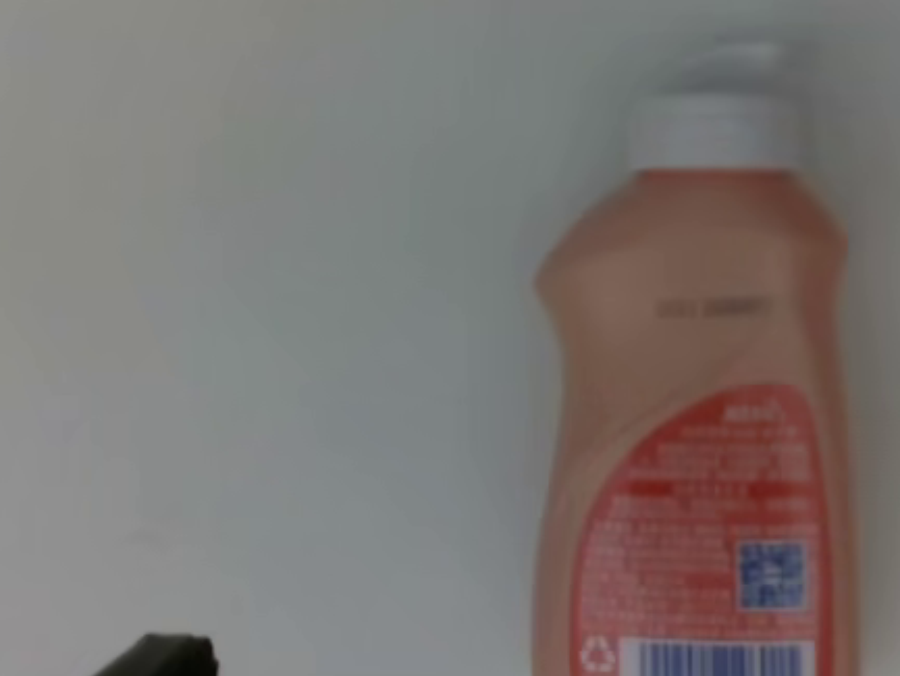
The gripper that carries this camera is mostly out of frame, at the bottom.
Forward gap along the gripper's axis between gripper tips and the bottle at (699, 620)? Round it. ~7 centimeters.
